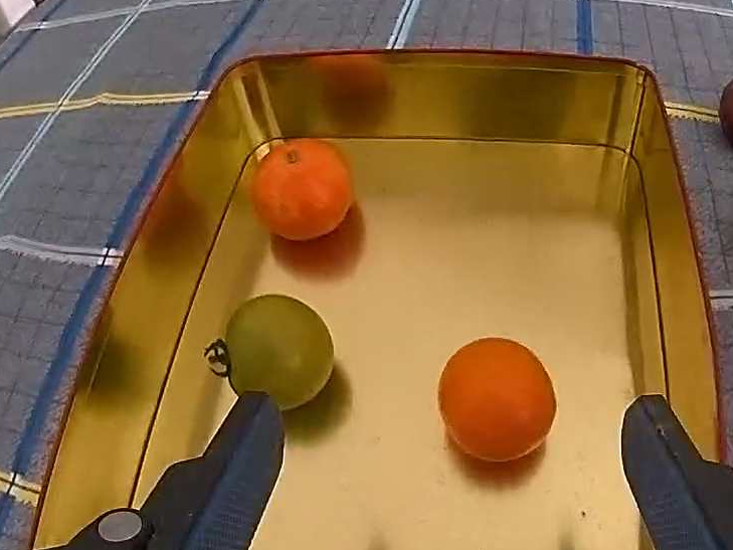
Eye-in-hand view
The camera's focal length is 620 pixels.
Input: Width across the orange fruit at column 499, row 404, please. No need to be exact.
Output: 32mm
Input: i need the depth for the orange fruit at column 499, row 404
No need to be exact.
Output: 163mm
